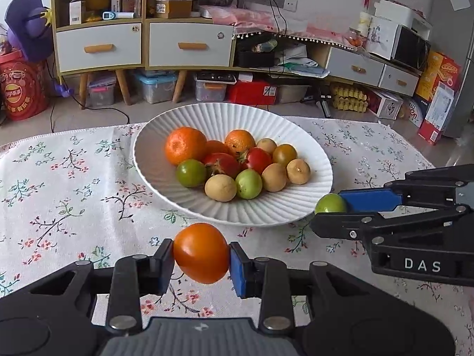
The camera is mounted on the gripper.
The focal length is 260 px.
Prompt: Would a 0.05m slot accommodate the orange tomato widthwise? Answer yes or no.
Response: yes

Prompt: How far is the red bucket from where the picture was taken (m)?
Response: 0.912m

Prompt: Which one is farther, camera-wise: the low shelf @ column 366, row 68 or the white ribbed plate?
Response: the low shelf

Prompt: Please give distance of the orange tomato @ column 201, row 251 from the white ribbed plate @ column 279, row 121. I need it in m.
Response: 0.239m

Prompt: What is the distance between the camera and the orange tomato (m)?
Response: 0.134m

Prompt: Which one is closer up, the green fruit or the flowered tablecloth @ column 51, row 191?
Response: the green fruit

